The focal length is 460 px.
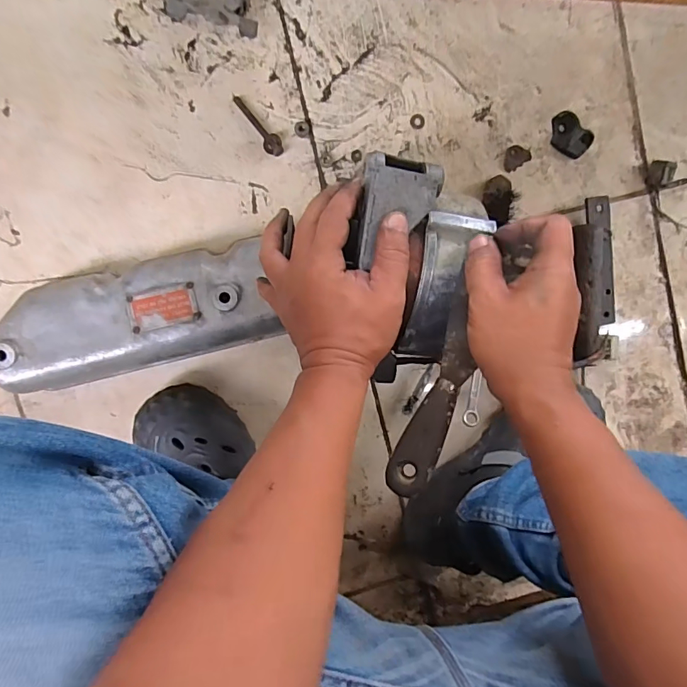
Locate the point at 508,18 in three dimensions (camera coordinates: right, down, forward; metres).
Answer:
(0.195, -0.384, 0.544)

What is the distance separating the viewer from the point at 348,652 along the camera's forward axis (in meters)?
0.28

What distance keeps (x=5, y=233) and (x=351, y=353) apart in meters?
0.45

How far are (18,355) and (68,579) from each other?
0.35 metres

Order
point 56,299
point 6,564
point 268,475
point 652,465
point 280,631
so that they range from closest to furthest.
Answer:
1. point 6,564
2. point 280,631
3. point 268,475
4. point 652,465
5. point 56,299

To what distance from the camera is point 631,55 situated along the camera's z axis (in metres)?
0.56

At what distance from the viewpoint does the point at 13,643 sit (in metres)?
0.16

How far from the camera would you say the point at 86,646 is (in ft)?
0.60

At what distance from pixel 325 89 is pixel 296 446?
44.3 cm

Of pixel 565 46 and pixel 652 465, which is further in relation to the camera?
pixel 565 46

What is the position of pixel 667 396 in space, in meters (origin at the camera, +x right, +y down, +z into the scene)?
(0.432, 0.070, 0.613)

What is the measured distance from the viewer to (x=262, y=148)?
1.731ft

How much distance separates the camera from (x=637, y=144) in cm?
57.9

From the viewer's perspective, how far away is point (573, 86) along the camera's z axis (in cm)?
56.1

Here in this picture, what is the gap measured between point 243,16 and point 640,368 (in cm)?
64.0

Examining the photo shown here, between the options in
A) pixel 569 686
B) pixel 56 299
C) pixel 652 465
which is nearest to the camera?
pixel 569 686

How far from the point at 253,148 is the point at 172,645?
495 mm

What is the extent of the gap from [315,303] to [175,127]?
1.124ft

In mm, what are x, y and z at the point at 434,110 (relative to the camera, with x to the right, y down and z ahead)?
(108, -276, 545)

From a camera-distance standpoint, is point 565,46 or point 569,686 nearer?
point 569,686

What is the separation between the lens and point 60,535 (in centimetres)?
18.4

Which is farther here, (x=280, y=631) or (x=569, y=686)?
(x=569, y=686)

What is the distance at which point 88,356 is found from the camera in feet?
1.50
